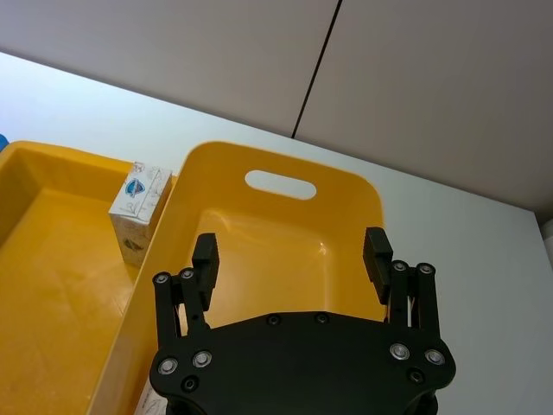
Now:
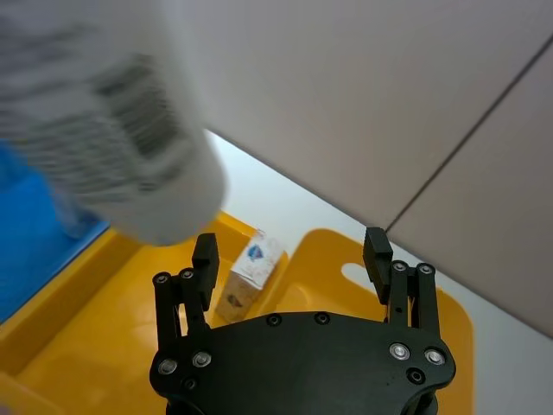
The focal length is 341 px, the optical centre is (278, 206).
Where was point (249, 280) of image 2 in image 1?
[132, 218]
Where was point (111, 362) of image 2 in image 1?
[12, 350]
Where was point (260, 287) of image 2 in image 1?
[147, 222]
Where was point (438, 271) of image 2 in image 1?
[351, 159]
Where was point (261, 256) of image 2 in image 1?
[142, 189]
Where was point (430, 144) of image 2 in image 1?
[304, 21]
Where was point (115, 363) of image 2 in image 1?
[18, 349]
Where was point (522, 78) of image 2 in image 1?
out of view
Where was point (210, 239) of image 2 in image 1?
on the gripper
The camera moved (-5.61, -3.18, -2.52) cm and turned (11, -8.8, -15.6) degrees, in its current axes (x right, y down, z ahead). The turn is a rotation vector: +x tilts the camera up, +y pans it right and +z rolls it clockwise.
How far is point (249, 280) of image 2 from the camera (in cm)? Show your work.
Same point in image 1: (132, 218)
Lens distortion: small
With the camera's turn undone = (132, 218) rotated by (-11, 8.8, 15.6) degrees = (182, 250)
Parallax in x = 182 - 249 = -67 px
Pixels from centre = 182 - 278 = -96 px
Depth = (focal length * move right - pixels from centre * move ahead) / parallax = (341 * (-5.61) - (-96) * (-2.52)) / (-67) = (-1913.01 - 241.92) / (-67) = -2154.93 / (-67) = 32.2 cm
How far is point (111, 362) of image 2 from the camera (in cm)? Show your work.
Same point in image 1: (12, 350)
Lens distortion: small
With the camera's turn undone = (12, 350) rotated by (-11, 8.8, 15.6) degrees = (36, 341)
Parallax in x = 36 - 111 = -75 px
Pixels from centre = 36 - 278 = -242 px
Depth = (focal length * move right - pixels from centre * move ahead) / parallax = (341 * (-5.61) - (-242) * (-2.52)) / (-75) = (-1913.01 - 609.84) / (-75) = -2522.85 / (-75) = 33.6 cm
